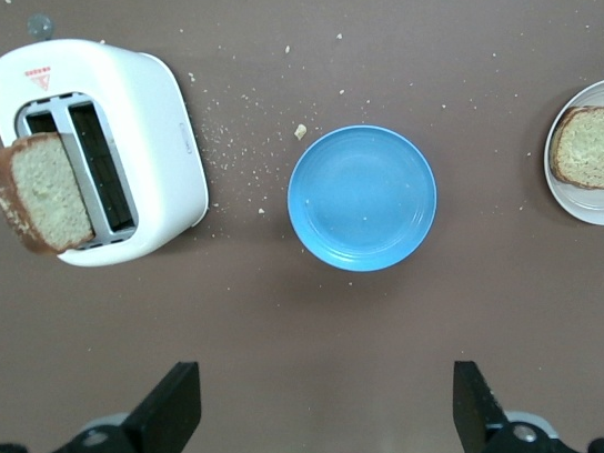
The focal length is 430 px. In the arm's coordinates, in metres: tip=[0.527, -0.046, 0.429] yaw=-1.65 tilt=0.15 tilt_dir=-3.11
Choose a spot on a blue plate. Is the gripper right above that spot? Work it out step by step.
Blue plate: at (363, 185)
Going straight down, the gripper lands at: (342, 178)
Gap right in the image ≈ 0.028 m
Gap up in the image ≈ -0.011 m
Image right, in the arm's axes = (cos(yaw), sin(yaw)) = (cos(-1.65), sin(-1.65)) = (-0.079, -0.997)
Image up, in the arm's axes = (-sin(yaw), cos(yaw)) = (0.997, -0.079)
Move = gap right × image right + gap up × image up = 0.028 × (-0.079, -0.997) + (-0.011) × (0.997, -0.079) = (-0.013, -0.027) m
New position = tip + move = (0.527, -0.046) + (-0.013, -0.027) = (0.514, -0.073) m
Distance to move = √((-0.013)² + (-0.027)²) = 0.030 m
Lined up (within 0.02 m)? 0.030 ≥ 0.02, so no
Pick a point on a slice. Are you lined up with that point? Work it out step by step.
Slice: at (39, 200)
Going straight down, the gripper lands at: (342, 178)
Gap right in the image ≈ -0.259 m
Gap up in the image ≈ 0.024 m (as if seen from straight overhead; perspective puts the point's pixel below the landing spot)
Image right, in the arm's axes = (cos(yaw), sin(yaw)) = (cos(-1.65), sin(-1.65)) = (-0.079, -0.997)
Image up, in the arm's axes = (-sin(yaw), cos(yaw)) = (0.997, -0.079)
Move = gap right × image right + gap up × image up = -0.259 × (-0.079, -0.997) + 0.024 × (0.997, -0.079) = (0.044, 0.256) m
New position = tip + move = (0.527, -0.046) + (0.044, 0.256) = (0.571, 0.210) m
Distance to move = √(0.044² + 0.256²) = 0.260 m
Lined up (within 0.02 m)? 0.260 ≥ 0.02, so no
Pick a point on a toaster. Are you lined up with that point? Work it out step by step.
Toaster: at (113, 102)
Going straight down, the gripper lands at: (342, 178)
Gap right in the image ≈ -0.211 m
Gap up in the image ≈ 0.105 m
Image right, in the arm's axes = (cos(yaw), sin(yaw)) = (cos(-1.65), sin(-1.65)) = (-0.079, -0.997)
Image up, in the arm's axes = (-sin(yaw), cos(yaw)) = (0.997, -0.079)
Move = gap right × image right + gap up × image up = -0.211 × (-0.079, -0.997) + 0.105 × (0.997, -0.079) = (0.121, 0.202) m
New position = tip + move = (0.527, -0.046) + (0.121, 0.202) = (0.648, 0.156) m
Distance to move = √(0.121² + 0.202²) = 0.235 m
Lined up (within 0.02 m)? 0.235 ≥ 0.02, so no
